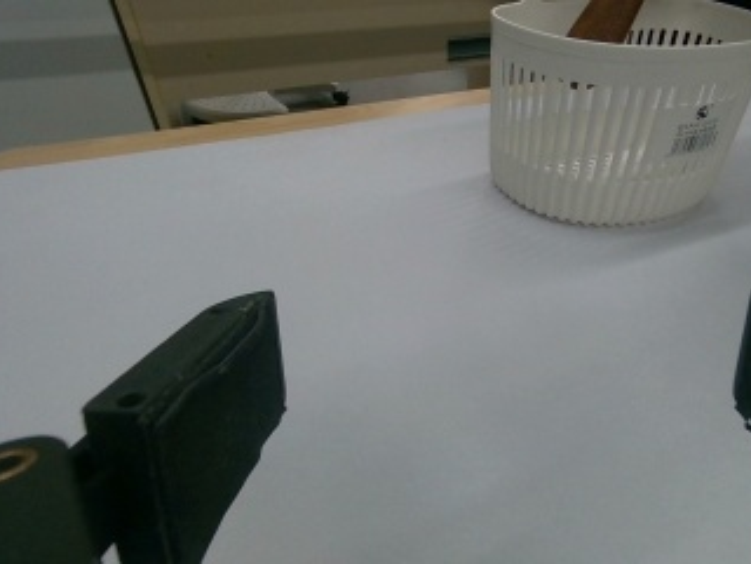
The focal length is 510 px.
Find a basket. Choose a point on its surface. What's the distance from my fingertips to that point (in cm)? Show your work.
Where the fingertips would meet: at (496, 315), depth: about 11.4 cm
Basket: at (616, 116), depth: about 25.1 cm
Ahead = object depth - fingertip depth = 25.1 - 11.4 = 13.7 cm
Right of the fingertips: about 7.1 cm
Down from the fingertips: about -8.9 cm
Total distance = sqrt(ahead^2 + right^2 + down^2) = sqrt(13.7^2 + 7.1^2 + (-8.9)^2) = 17.8 cm
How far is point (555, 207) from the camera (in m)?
0.295
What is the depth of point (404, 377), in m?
0.206
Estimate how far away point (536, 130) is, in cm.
27.4
